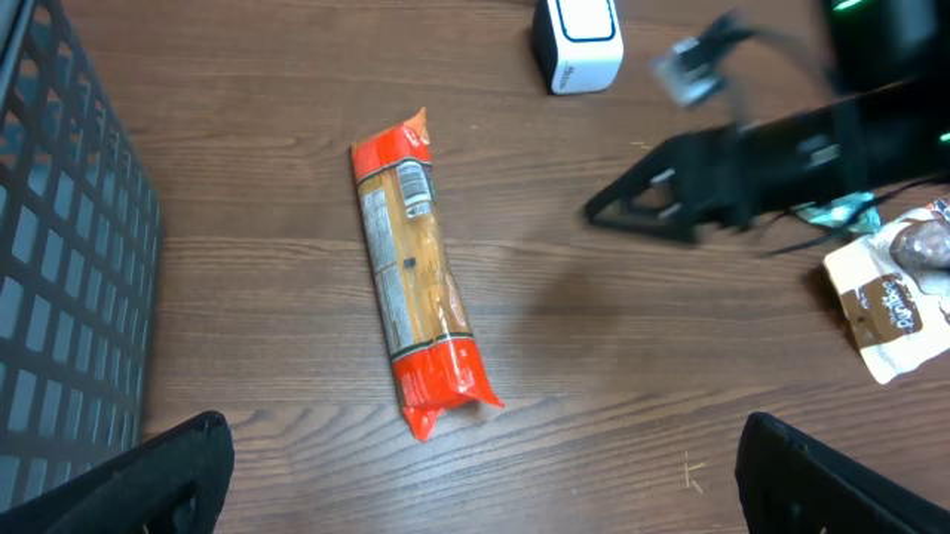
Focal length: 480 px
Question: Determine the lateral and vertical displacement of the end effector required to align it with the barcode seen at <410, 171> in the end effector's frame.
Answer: Shift 0.063 m to the left and 0.047 m down.

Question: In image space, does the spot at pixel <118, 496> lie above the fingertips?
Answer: No.

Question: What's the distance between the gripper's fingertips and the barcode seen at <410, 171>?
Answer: Close to 0.387 m.

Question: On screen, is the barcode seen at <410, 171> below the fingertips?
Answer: No.

